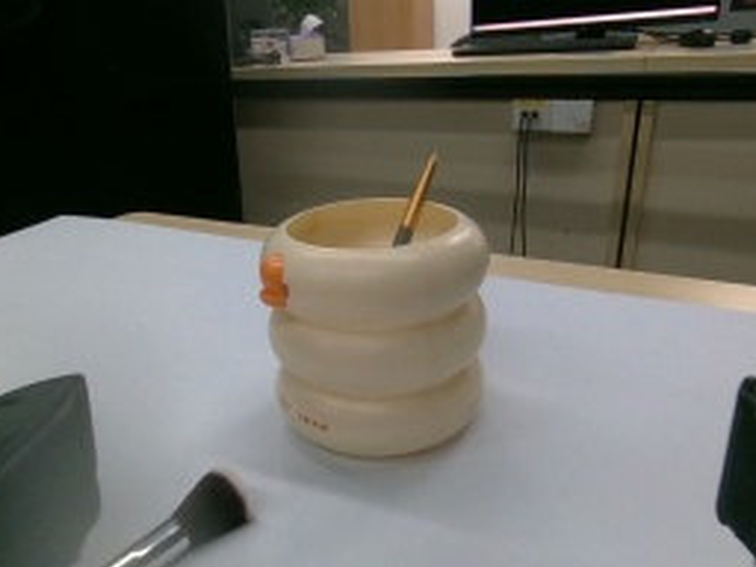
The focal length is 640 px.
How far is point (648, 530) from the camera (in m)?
0.243
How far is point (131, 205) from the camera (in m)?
1.600
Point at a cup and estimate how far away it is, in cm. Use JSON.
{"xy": [376, 317], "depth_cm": 25.5}
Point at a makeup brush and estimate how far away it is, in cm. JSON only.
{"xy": [211, 512], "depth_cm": 25.3}
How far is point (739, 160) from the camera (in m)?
1.314
